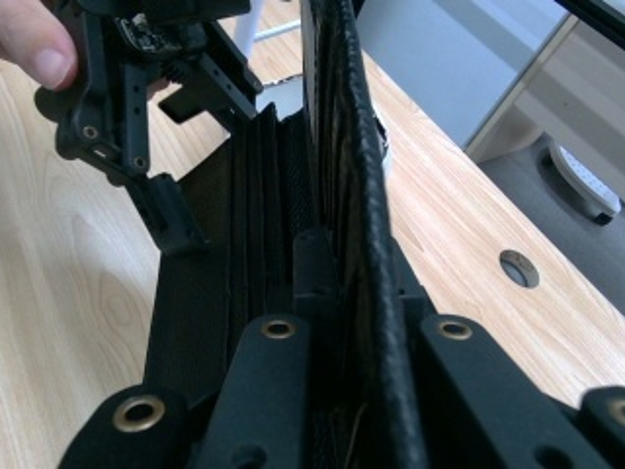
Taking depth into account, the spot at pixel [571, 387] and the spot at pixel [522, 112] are 118.7 cm apart.
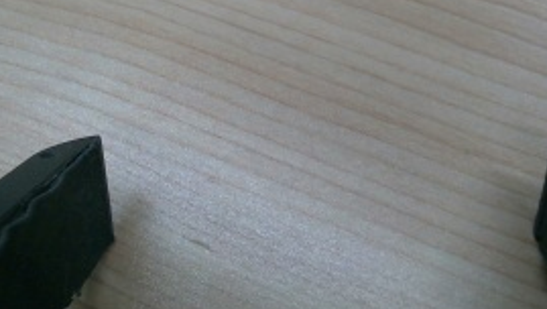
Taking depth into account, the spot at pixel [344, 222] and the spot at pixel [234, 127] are 3.4 cm apart.
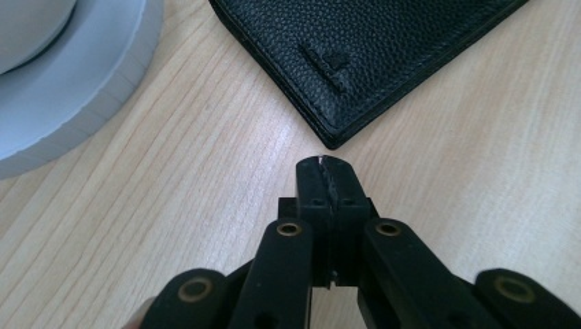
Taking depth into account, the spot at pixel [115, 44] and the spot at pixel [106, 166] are 5.4 cm apart.
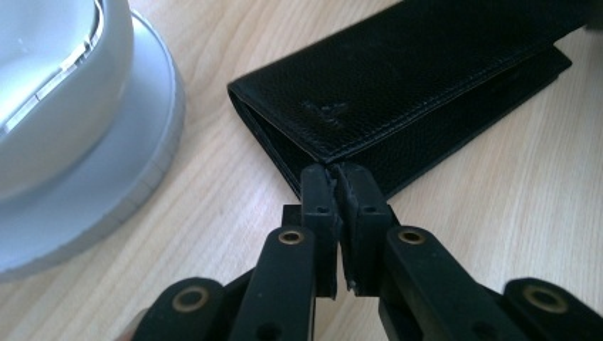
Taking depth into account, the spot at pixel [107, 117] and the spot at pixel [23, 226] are 6.2 cm apart.
